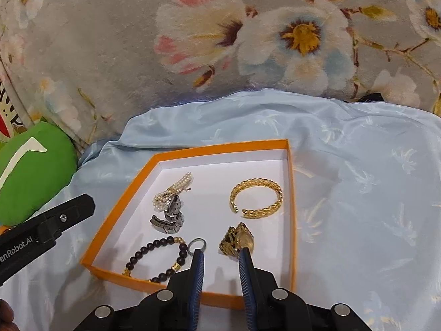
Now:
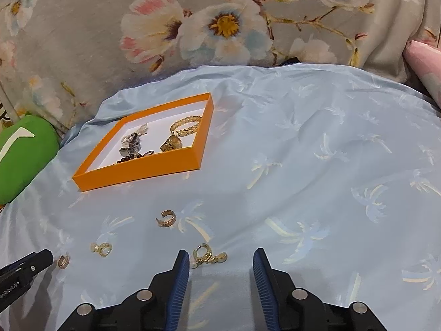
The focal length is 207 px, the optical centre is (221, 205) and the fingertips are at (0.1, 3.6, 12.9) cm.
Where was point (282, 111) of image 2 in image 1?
[388, 194]
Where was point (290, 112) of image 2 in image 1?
[399, 200]
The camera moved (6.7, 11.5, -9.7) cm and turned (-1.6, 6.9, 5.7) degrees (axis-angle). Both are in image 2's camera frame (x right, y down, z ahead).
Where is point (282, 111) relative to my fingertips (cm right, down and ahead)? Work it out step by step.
In image 1: (388, 194)
Lens distortion: too large to triangulate
Depth by eye ≈ 29.3 cm
Right of the camera ≈ 9.6 cm
Down from the camera ≈ -14.8 cm
From the fingertips = (right, down, depth) - fingertips = (9.6, -14.8, 29.3) - (0.1, 3.6, 12.9) = (9.5, -18.4, 16.4) cm
Between the fingers? no
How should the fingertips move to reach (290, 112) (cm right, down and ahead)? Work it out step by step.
In image 1: (399, 200)
Lens distortion: too large to triangulate
Depth by eye ≈ 28.5 cm
Right of the camera ≈ 10.8 cm
Down from the camera ≈ -14.3 cm
From the fingertips = (right, down, depth) - fingertips = (10.8, -14.3, 28.5) - (0.1, 3.6, 12.9) = (10.7, -17.9, 15.6) cm
Between the fingers? no
